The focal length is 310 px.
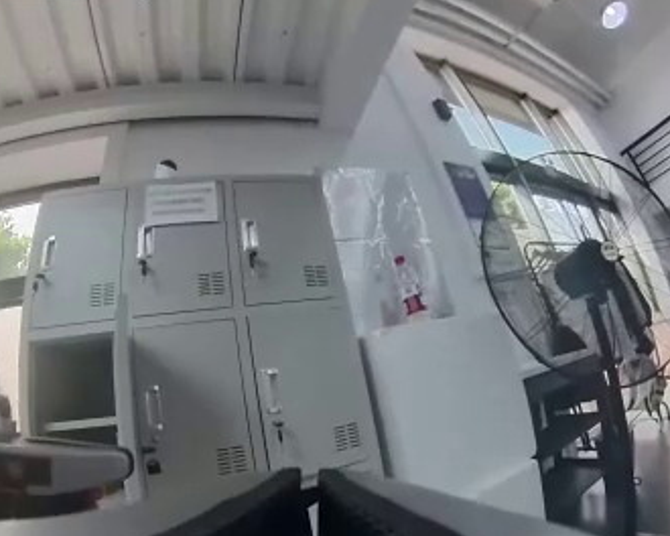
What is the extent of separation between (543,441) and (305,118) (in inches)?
82.13

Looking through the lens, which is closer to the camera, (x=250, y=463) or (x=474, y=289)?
(x=250, y=463)

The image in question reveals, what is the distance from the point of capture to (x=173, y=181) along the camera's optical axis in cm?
88.1

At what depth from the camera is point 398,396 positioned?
72.2cm

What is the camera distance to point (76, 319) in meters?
0.625

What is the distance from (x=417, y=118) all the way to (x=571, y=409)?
7.071ft

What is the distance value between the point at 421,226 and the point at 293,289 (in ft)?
2.064

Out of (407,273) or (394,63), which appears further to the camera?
(394,63)

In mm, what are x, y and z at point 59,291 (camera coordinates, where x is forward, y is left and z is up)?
(642, 729, -31)

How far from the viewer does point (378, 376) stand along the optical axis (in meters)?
0.774

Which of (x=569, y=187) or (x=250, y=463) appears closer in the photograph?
(x=250, y=463)

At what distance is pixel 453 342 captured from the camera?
2.791 ft

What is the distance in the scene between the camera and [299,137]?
1747 millimetres

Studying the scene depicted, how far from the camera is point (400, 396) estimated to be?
724 mm

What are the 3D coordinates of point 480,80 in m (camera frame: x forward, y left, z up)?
(3.771, -1.937, 2.575)

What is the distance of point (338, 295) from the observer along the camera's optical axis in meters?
0.870

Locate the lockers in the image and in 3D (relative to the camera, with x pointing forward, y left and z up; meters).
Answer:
[197, 348], at (0.685, 0.335, -0.188)

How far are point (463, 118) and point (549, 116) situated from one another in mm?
2408
